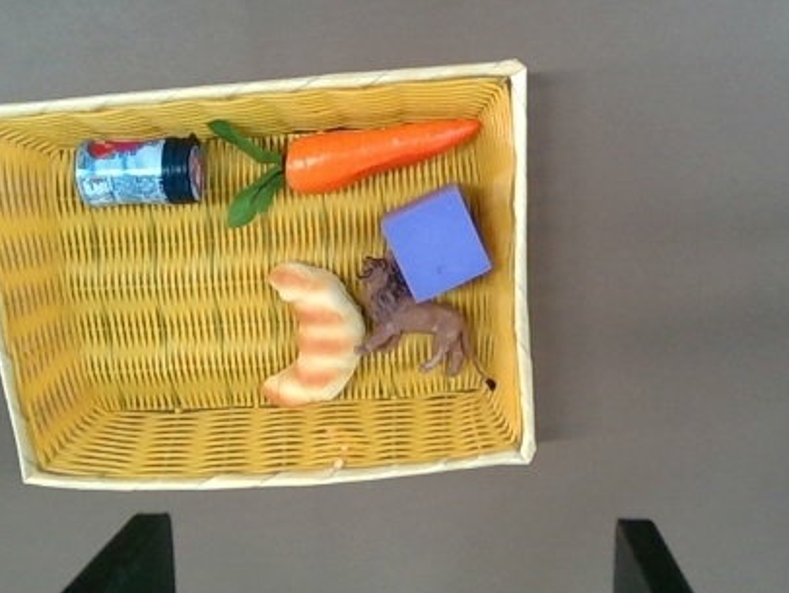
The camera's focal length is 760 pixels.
**left or right to line up w/ the brown toy animal? Answer in a sentence.**
To line up with the brown toy animal, the gripper must shift left.

**does the gripper's pointing line pass within 1.9 centimeters of the purple block**
No.

**What's the sideways correction so the jaws line up with the carrot seen at x=323, y=162? Answer in a sentence.**
The left/right displacement of the carrot seen at x=323, y=162 relative to the tool tip is 7.5 centimeters left.

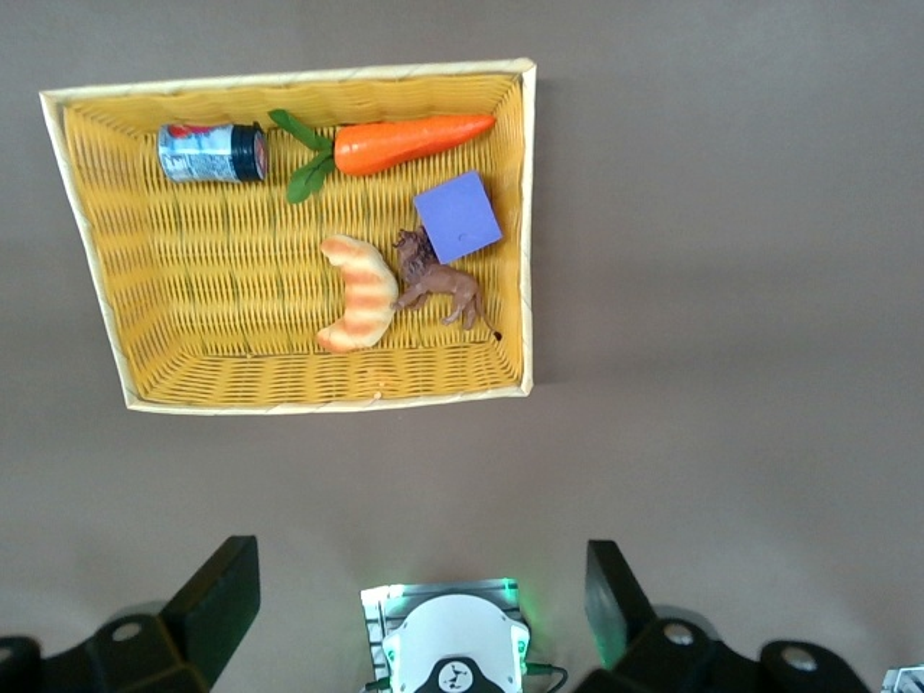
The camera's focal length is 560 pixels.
**left or right to line up w/ the brown toy animal? Answer in a sentence.**
To line up with the brown toy animal, the gripper must shift left.

**What's the sideways correction so the jaws line up with the carrot seen at x=364, y=150? Answer in a sentence.**
The left/right displacement of the carrot seen at x=364, y=150 relative to the tool tip is 7.2 centimeters left.

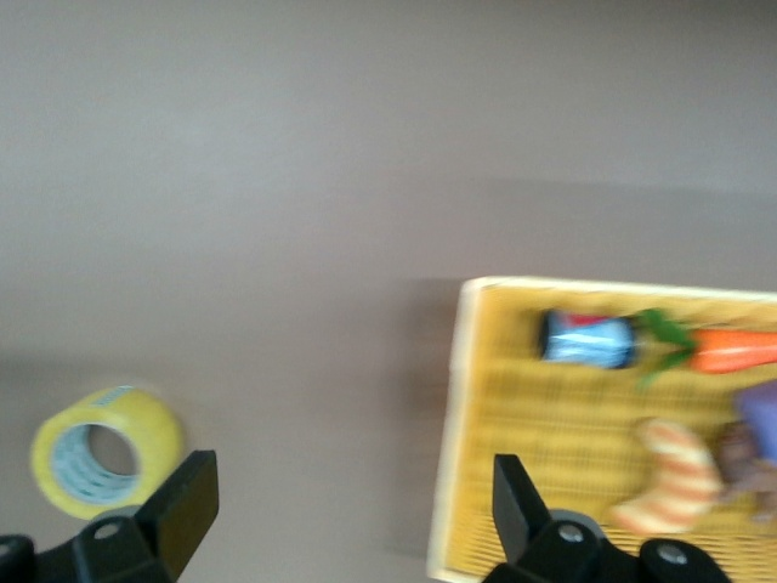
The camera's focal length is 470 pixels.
**left or right to line up w/ the tape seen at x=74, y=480? Answer in a sentence.**
To line up with the tape, the gripper must shift left.

**What's the sideways correction so the jaws line up with the carrot? Answer in a sentence.**
The left/right displacement of the carrot relative to the tool tip is 30.6 centimeters right.

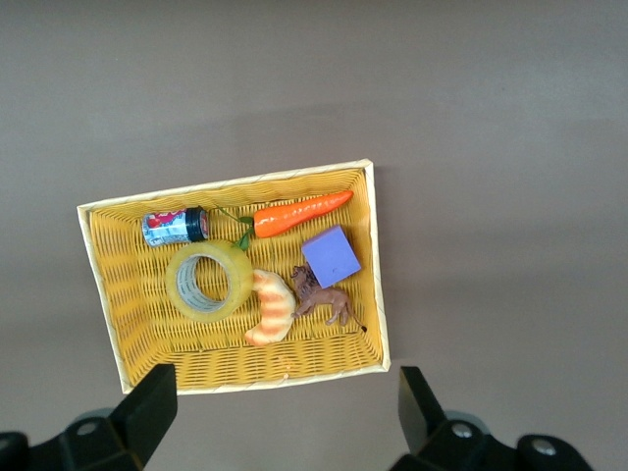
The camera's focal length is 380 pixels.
**left or right to line up w/ the carrot seen at x=276, y=220? Answer in a sentence.**
To line up with the carrot seen at x=276, y=220, the gripper must shift left.

**What's the sideways correction so the jaws line up with the brown toy animal? Answer in a sentence.**
The left/right displacement of the brown toy animal relative to the tool tip is 0.6 centimeters right.

